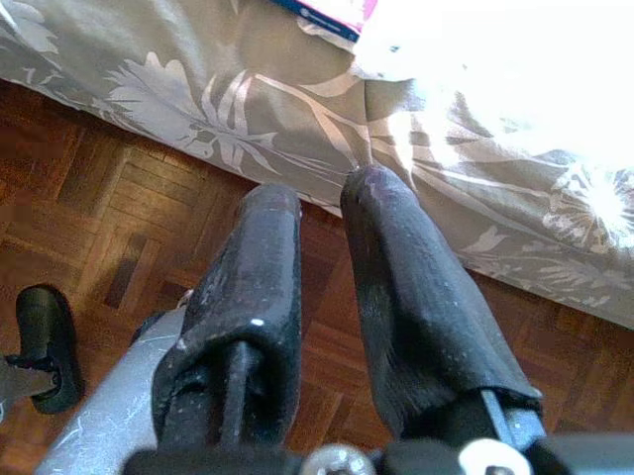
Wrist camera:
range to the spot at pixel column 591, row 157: 276 millimetres
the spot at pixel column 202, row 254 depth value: 670 millimetres
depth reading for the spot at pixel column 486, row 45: 249 millimetres
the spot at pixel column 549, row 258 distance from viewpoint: 390 millimetres
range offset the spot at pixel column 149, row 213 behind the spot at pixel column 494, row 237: 282 millimetres
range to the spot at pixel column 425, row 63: 251 millimetres
